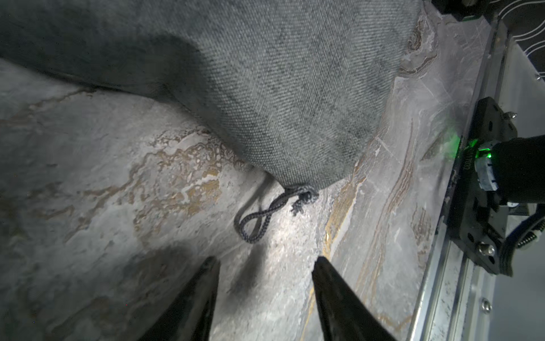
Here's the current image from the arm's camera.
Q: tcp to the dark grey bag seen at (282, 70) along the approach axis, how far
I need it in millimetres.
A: 27 mm
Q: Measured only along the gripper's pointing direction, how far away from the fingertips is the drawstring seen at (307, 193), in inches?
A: 0.9 in
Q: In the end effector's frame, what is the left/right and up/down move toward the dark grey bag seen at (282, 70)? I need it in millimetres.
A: Right: 6 mm; up: 84 mm
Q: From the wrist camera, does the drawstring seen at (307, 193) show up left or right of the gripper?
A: Right
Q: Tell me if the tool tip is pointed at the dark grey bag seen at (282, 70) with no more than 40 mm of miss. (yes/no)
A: No
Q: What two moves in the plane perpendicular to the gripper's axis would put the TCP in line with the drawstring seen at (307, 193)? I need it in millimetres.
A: Right: 21 mm; up: 27 mm
